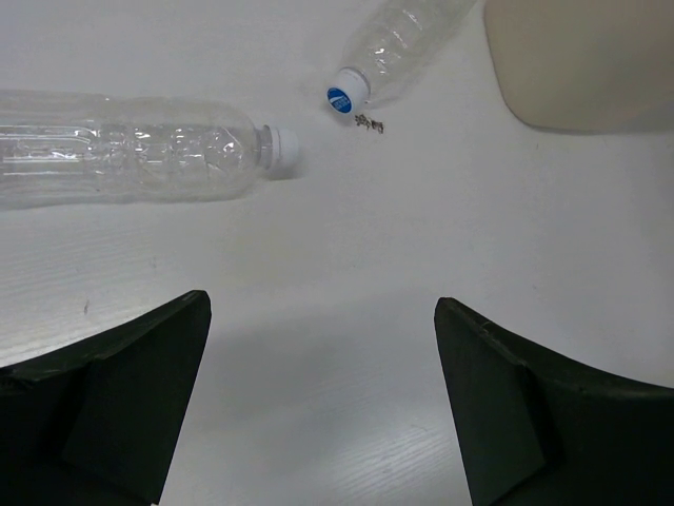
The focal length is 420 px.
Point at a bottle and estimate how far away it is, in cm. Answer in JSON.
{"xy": [74, 148], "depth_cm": 25.4}
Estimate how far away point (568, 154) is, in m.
0.47
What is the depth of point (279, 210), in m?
0.34
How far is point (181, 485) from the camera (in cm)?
27.1
